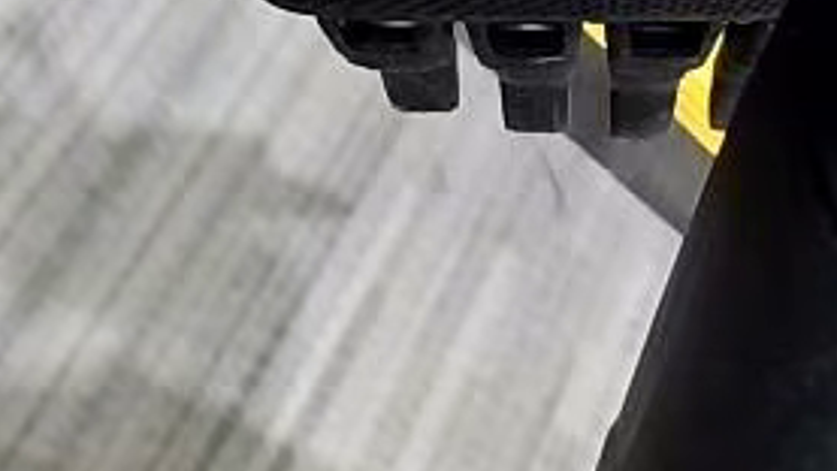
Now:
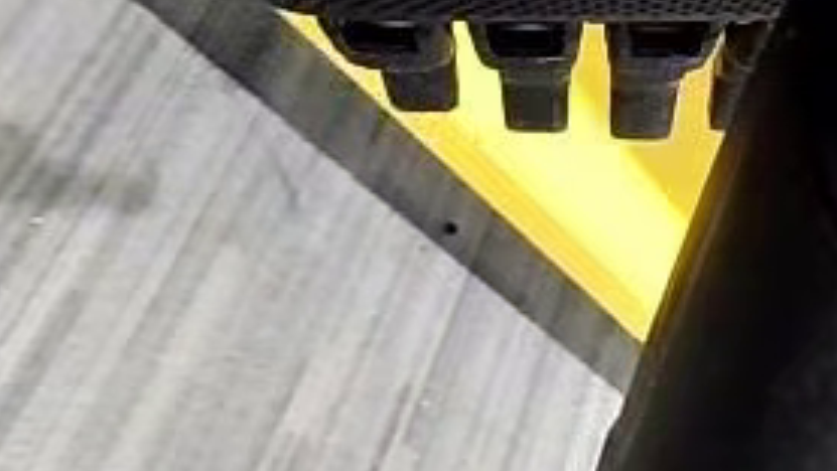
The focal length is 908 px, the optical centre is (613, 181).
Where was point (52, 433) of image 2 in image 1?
[358, 419]
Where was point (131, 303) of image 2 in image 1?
[423, 299]
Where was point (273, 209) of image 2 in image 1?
[543, 210]
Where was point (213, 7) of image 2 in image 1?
hidden
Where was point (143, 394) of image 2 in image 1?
[433, 385]
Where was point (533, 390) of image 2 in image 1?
hidden
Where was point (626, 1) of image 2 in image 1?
on the gripper
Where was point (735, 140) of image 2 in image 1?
on the gripper
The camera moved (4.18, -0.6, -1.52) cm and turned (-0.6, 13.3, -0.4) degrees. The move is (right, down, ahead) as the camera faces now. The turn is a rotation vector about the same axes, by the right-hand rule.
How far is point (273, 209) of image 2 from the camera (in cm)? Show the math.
Match in image 1: (543, 210)
Lens distortion: small
Without the rotation = (543, 210) rotated by (0.6, -13.3, 0.4) degrees = (323, 200)
Parallax in x = 323 - 273 = 50 px
Pixels from centre = 323 - 613 = -290 px
Depth = (focal length · move right - pixels from centre · move ahead) / parallax = (908 · 4.18 - (-290) · (-1.52)) / 50 = (3795.44 - 440.8) / 50 = 3354.64 / 50 = 67.1 cm
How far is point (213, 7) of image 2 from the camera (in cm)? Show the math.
Match in image 1: hidden, so can't triangulate
Depth by eye ≈ 65.8 cm
